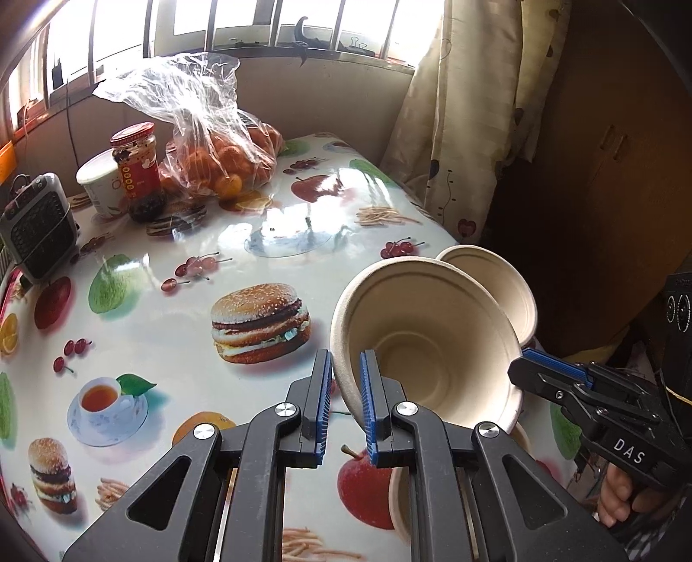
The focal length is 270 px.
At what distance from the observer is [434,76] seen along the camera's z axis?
443 millimetres

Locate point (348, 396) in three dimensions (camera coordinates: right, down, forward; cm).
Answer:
(0.2, 4.7, 11.3)

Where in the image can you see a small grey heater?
(39, 225)

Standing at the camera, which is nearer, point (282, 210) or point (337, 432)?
point (337, 432)

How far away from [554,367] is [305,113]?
2.127 ft

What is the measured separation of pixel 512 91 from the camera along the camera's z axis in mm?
330

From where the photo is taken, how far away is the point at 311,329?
0.805ft

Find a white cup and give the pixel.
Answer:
(102,182)

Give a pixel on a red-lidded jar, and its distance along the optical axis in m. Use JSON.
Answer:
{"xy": [139, 173], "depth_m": 0.243}

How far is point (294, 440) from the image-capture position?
2.79 inches

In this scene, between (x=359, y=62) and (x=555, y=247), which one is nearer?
(x=359, y=62)

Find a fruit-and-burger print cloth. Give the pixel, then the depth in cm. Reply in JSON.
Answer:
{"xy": [173, 303], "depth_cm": 23.1}

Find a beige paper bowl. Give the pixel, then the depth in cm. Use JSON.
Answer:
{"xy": [428, 342], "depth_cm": 18.5}

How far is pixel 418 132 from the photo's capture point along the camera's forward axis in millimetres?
575

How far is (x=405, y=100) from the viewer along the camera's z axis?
21.15 inches

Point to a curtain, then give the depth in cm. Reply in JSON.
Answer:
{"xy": [459, 130], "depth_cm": 41.4}

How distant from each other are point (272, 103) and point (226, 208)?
0.32m

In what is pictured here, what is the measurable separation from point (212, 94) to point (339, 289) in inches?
14.65

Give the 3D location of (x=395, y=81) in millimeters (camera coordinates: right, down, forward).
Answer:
(134, -545, 527)

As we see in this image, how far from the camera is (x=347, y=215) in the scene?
1.194 ft

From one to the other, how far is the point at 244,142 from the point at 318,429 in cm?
39.4

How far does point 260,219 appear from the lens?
331 mm

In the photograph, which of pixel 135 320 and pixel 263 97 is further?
pixel 263 97
